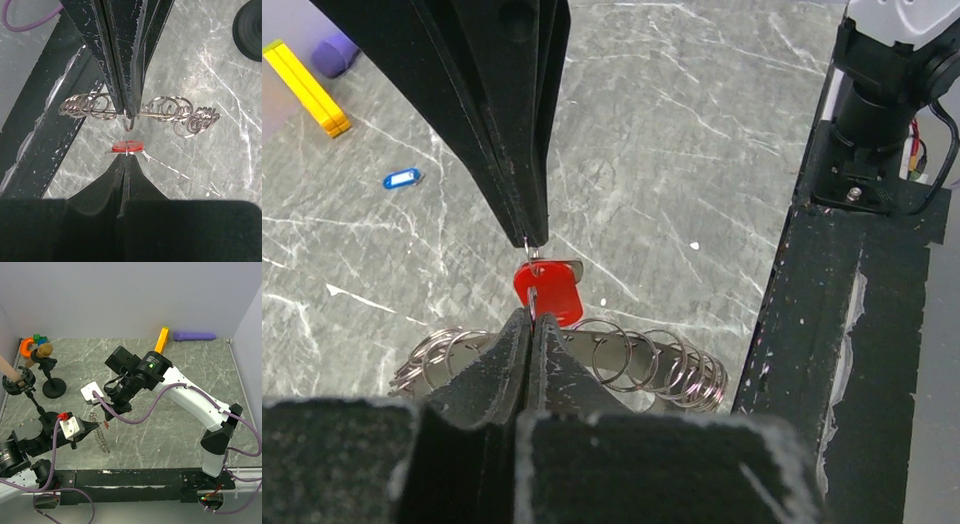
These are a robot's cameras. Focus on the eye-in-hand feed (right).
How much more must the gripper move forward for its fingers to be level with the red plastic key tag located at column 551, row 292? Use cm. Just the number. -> 2.1
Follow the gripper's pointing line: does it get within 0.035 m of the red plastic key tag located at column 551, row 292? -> Yes.
